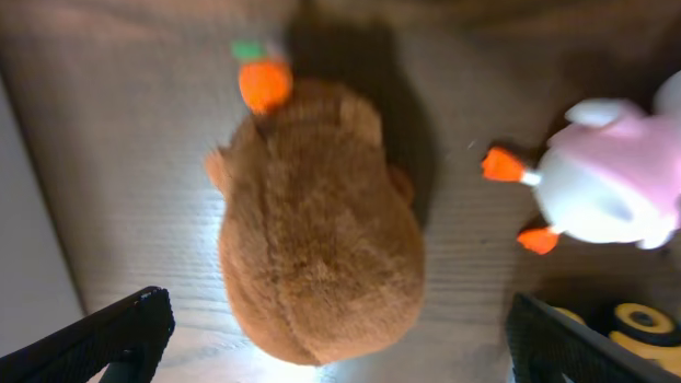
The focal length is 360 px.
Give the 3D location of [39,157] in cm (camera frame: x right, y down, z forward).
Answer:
(-16.5, -1.9, 19.0)

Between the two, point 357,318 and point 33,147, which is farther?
point 33,147

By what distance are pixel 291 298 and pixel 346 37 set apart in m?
0.118

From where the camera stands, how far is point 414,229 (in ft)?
0.465

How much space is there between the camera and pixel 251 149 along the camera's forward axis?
12.4 centimetres

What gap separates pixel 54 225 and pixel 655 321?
1.114 ft

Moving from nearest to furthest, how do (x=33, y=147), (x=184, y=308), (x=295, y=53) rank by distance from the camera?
1. (x=295, y=53)
2. (x=33, y=147)
3. (x=184, y=308)

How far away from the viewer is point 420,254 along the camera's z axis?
0.141 metres

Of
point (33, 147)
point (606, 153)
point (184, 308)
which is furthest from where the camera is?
point (184, 308)

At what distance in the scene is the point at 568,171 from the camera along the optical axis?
0.491 feet

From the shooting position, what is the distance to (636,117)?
0.472 feet

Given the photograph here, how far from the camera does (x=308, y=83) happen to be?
0.461 ft

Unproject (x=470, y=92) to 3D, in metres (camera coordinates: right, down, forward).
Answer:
(0.062, -0.047, 0.170)

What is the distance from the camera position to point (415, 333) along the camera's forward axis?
223 mm

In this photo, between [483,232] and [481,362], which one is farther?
[481,362]

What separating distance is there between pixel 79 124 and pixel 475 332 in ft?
0.838

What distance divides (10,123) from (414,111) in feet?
0.684

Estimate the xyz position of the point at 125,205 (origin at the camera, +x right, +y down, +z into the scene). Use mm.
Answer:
(-122, 8, 198)

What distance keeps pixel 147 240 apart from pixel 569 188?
21.9cm

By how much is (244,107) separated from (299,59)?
0.119 ft

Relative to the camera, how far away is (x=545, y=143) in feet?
0.583

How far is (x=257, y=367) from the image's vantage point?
23.8cm
